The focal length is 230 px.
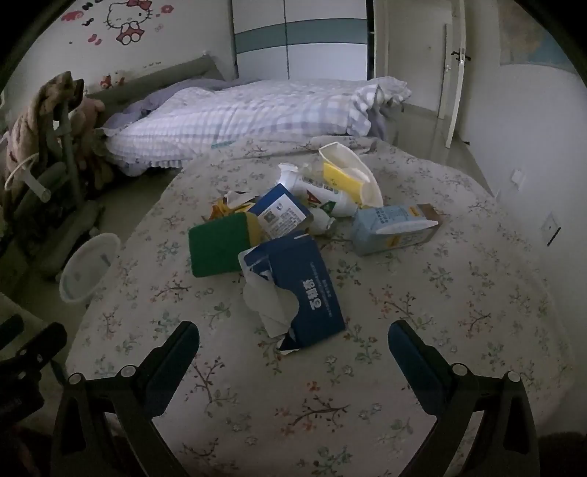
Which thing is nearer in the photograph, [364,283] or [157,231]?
[364,283]

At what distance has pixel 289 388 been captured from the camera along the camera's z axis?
170 millimetres

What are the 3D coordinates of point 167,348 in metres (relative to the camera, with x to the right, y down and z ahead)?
(-0.051, 0.036, 0.075)

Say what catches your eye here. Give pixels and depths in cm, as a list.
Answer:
- white bowl-shaped container (349,172): 32.0 cm
- pale blue carton (394,229): 23.6 cm
- torn blue tissue box (301,290): 19.5 cm
- green sponge (218,245): 22.0 cm

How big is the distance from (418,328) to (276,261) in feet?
0.519

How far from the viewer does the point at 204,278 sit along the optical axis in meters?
0.257

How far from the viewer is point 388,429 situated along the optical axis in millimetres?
137

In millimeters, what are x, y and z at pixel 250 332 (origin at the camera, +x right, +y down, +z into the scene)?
(-44, 72, 209)

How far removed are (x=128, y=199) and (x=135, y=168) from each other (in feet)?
0.670

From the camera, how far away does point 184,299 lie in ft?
0.775

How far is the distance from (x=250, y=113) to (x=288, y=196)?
0.437 m

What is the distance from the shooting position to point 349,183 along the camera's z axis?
1.039ft

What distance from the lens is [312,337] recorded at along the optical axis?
0.191 m

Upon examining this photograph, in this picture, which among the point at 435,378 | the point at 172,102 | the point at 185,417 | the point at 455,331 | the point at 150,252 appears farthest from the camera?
the point at 172,102

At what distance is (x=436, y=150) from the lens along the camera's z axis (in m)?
1.436

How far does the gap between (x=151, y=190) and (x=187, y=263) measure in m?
1.116

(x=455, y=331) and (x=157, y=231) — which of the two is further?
(x=157, y=231)

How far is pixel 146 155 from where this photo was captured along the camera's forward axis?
0.770 m
